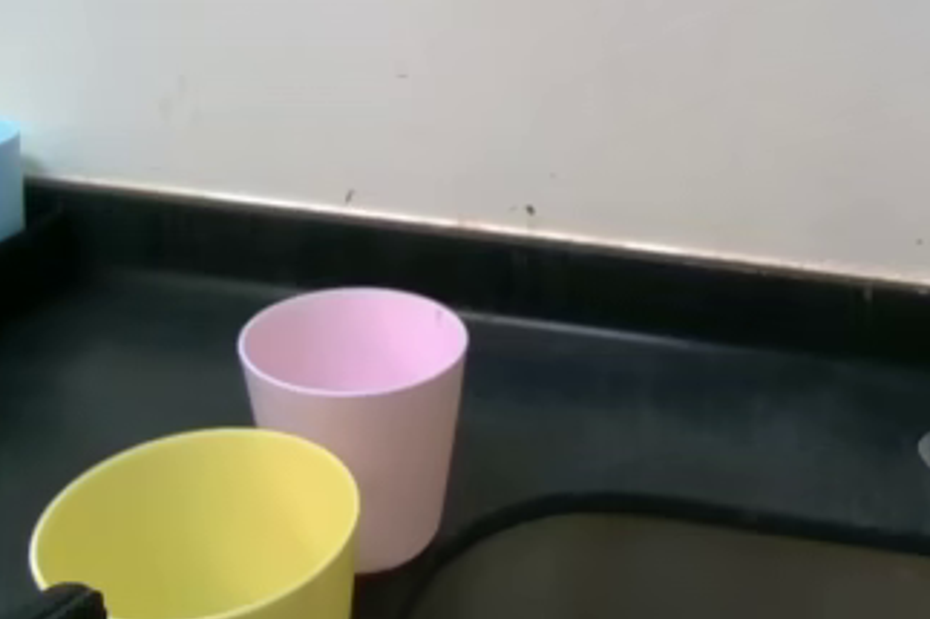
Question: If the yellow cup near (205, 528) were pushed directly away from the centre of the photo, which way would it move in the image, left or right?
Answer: Left

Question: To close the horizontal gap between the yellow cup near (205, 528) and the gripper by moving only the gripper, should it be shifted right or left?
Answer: Left

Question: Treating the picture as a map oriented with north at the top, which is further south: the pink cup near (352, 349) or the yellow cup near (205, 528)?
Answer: The yellow cup

